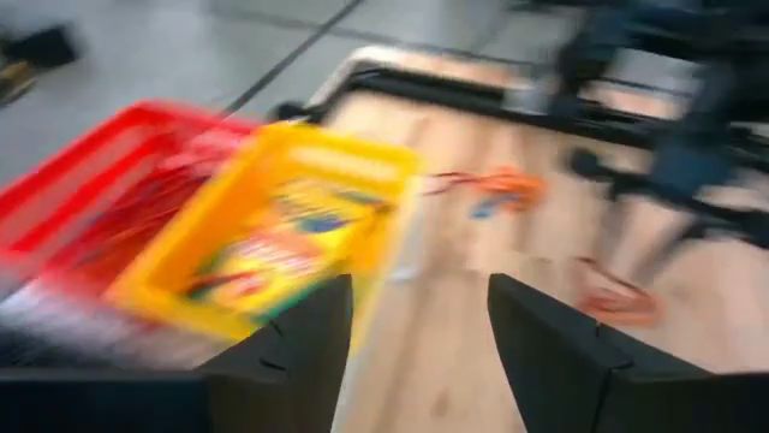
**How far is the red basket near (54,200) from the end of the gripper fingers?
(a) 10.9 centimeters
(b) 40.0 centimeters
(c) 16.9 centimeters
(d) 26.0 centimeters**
(d) 26.0 centimeters

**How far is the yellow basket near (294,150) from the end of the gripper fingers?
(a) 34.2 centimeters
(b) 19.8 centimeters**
(b) 19.8 centimeters

